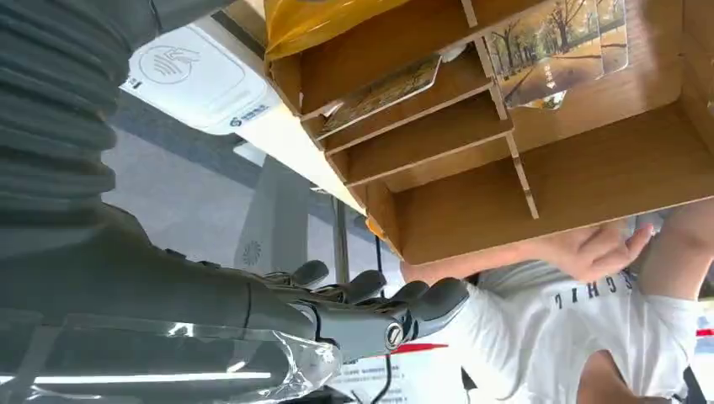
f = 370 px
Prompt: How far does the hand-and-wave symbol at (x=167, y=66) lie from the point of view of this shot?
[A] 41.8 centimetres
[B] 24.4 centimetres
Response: [B] 24.4 centimetres

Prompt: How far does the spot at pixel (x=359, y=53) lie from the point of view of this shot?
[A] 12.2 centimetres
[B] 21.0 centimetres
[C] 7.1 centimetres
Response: [B] 21.0 centimetres

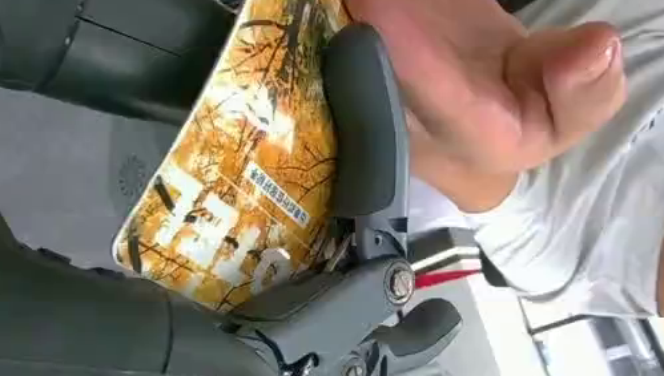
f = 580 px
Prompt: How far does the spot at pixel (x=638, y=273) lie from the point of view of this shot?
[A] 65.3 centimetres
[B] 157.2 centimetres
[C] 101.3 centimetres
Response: [A] 65.3 centimetres

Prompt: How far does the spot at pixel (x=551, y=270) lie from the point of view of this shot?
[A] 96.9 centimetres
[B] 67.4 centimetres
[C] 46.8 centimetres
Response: [B] 67.4 centimetres

